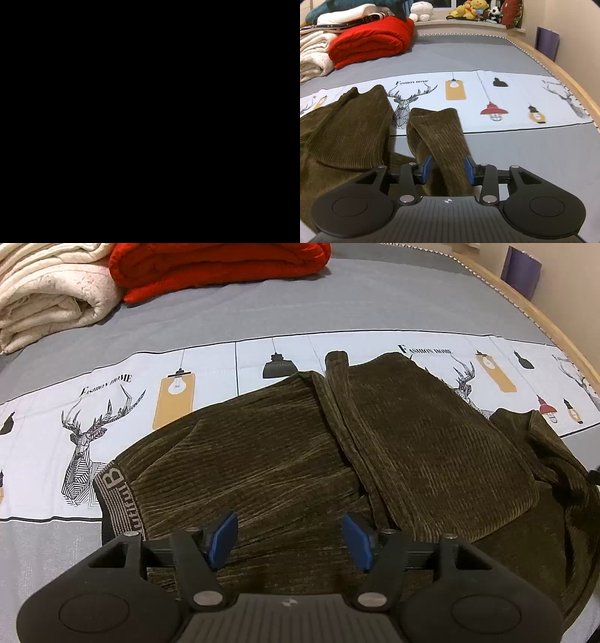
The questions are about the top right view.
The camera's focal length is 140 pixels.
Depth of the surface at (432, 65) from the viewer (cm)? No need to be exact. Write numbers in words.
Sixty centimetres.
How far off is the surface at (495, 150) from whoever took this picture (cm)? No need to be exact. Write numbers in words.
Twenty-eight centimetres.
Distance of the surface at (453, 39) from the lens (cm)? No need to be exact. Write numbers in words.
Ninety-four centimetres.
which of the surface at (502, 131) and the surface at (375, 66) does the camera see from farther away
The surface at (375, 66).
